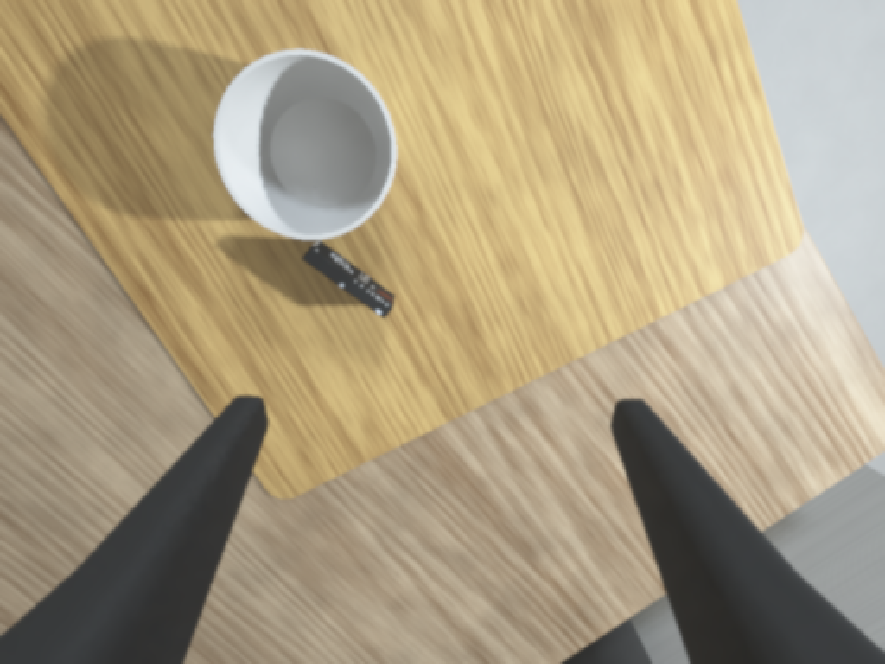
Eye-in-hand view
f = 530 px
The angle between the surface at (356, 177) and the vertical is 90°.
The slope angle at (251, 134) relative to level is 74°.
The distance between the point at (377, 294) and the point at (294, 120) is 11.2cm.
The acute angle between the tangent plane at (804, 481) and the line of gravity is 90°.
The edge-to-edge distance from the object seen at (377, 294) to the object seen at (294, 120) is 0.9cm.
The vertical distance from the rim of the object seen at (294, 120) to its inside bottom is 5.5cm.
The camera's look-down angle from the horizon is 74°.
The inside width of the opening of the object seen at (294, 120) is 8.4cm.
